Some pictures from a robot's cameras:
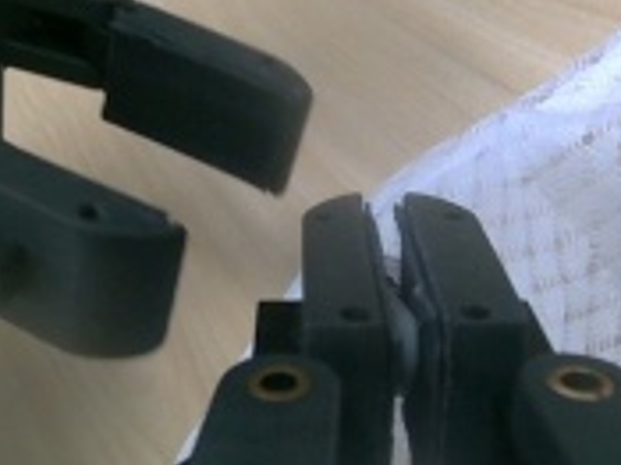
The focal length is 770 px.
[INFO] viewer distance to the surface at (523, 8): 19.8 cm
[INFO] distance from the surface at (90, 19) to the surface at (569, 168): 10.1 cm
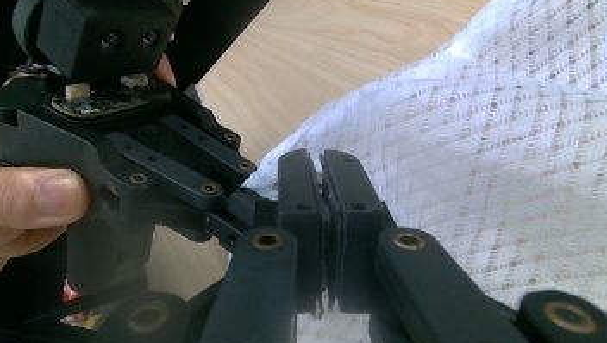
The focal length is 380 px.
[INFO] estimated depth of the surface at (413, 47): 23.1 cm
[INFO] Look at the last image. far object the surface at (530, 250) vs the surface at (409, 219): The surface at (409, 219)
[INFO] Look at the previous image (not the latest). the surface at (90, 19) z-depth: 14.2 cm
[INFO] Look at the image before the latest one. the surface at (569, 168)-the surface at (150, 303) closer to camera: The surface at (150, 303)
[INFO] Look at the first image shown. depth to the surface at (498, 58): 19.4 cm
